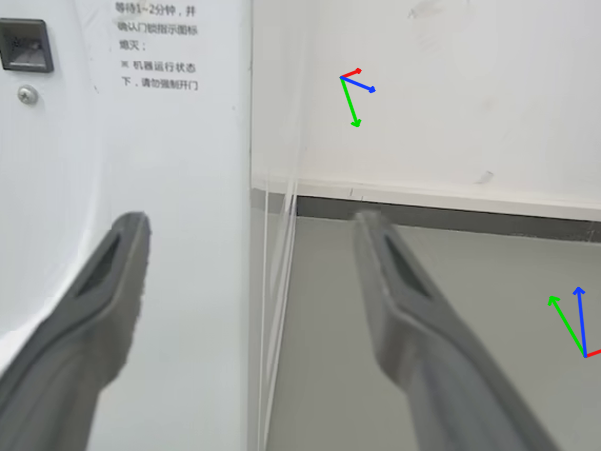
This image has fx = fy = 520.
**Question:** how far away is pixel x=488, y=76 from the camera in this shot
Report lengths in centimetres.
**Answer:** Around 78.5 centimetres.

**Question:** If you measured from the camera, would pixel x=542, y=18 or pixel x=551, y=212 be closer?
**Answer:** Pixel x=542, y=18.

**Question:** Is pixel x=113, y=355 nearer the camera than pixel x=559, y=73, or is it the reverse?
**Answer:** Pixel x=113, y=355.

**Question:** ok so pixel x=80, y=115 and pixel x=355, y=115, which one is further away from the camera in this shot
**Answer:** Pixel x=355, y=115.

